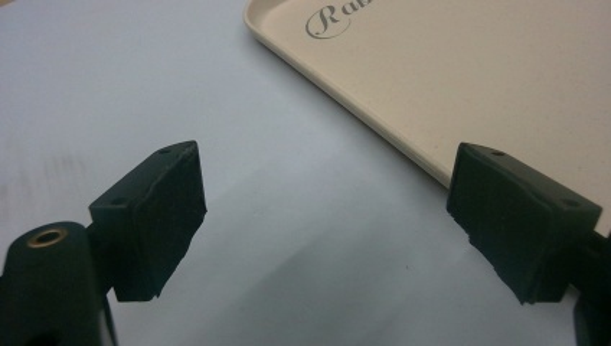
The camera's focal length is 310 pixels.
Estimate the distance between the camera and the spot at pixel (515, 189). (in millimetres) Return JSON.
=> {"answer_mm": 73}
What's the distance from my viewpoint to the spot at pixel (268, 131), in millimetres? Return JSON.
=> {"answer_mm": 165}
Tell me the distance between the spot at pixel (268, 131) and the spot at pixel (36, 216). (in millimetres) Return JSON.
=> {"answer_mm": 125}
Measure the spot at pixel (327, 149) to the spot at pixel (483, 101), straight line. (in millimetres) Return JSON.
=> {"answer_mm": 79}
